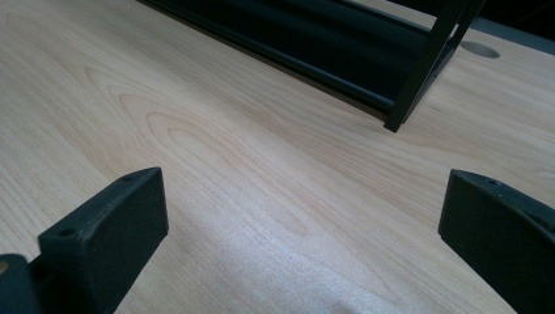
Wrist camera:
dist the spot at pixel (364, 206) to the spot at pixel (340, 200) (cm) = 1.6
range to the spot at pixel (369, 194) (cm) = 19.9
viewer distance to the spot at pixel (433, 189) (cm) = 21.0
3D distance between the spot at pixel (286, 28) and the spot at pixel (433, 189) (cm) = 24.5
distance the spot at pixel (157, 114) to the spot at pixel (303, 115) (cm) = 12.2
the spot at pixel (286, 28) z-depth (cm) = 34.1
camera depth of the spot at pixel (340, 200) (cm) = 19.2
